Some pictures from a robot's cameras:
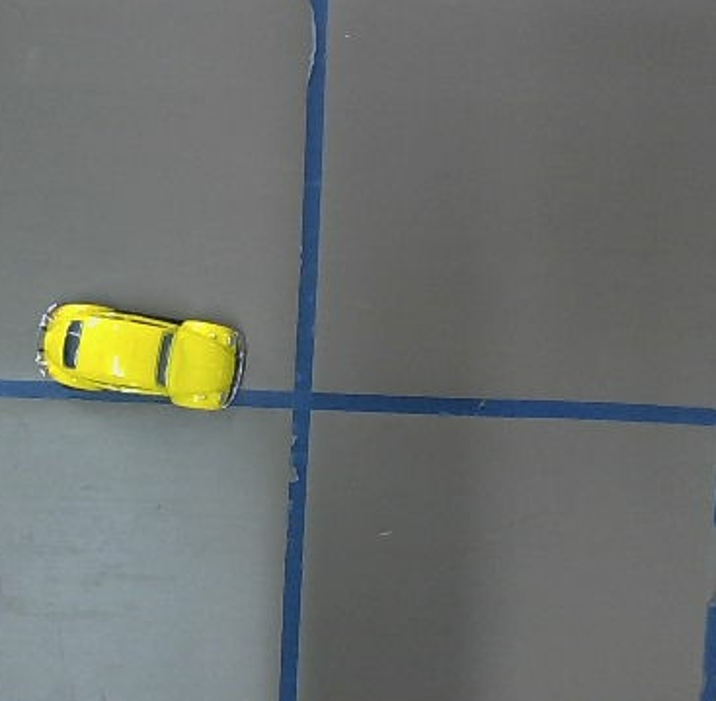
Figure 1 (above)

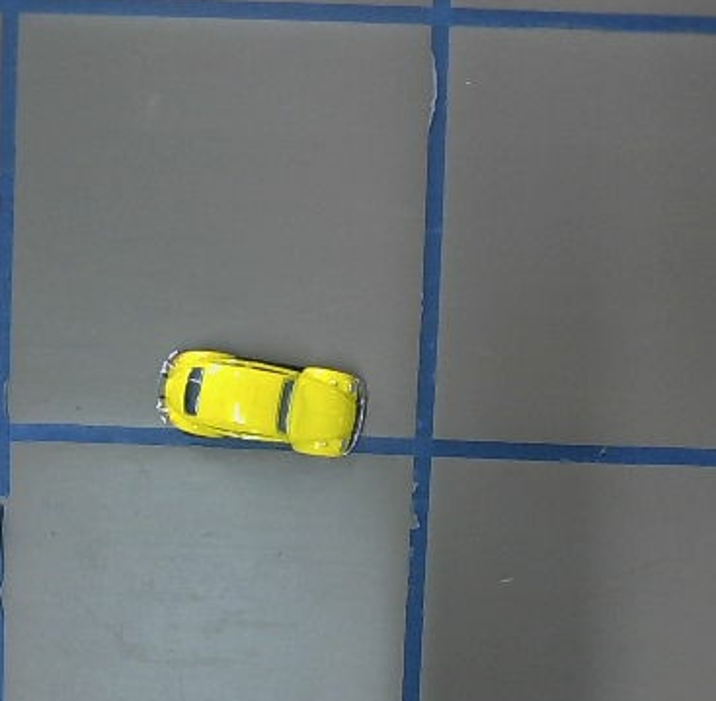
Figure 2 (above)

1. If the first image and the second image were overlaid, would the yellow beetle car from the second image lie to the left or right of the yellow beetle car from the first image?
right
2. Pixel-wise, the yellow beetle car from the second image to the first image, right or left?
left
